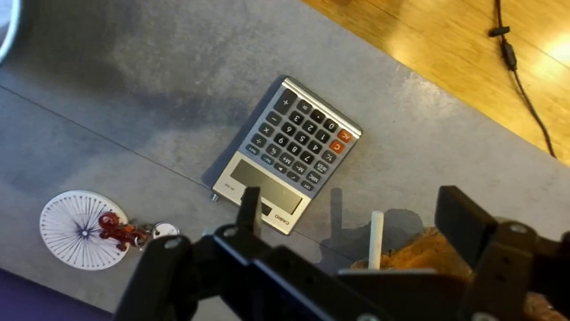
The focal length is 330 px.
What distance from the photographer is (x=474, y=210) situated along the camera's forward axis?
131mm

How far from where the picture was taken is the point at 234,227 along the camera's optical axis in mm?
118

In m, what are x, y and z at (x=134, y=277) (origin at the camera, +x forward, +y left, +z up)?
(0.093, 0.043, -0.033)

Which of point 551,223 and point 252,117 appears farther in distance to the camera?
point 551,223

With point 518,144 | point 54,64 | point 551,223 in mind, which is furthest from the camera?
point 551,223

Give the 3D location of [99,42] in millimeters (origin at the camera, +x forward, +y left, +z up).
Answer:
(329, 189, 121)

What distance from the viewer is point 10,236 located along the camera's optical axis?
1.304ft

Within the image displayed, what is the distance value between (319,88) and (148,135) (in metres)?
0.193

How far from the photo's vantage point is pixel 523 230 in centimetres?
11.3

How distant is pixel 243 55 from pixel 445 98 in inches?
8.56

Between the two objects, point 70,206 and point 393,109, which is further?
point 70,206

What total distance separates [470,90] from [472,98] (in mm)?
32

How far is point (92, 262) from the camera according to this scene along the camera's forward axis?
400mm

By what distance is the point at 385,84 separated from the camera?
0.344m

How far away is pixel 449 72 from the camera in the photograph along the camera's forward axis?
1.103 meters

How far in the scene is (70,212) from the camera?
1.249 feet

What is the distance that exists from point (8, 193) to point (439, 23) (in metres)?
1.166

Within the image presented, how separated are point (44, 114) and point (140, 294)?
35.7 cm

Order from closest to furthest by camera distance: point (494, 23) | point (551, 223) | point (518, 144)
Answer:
point (518, 144)
point (551, 223)
point (494, 23)

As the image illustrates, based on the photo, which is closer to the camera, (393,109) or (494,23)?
(393,109)

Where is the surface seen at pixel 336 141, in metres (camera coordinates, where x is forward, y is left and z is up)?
(0.348, -0.053, 0.022)

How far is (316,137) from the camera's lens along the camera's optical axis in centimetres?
34.7

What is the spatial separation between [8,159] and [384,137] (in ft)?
1.385
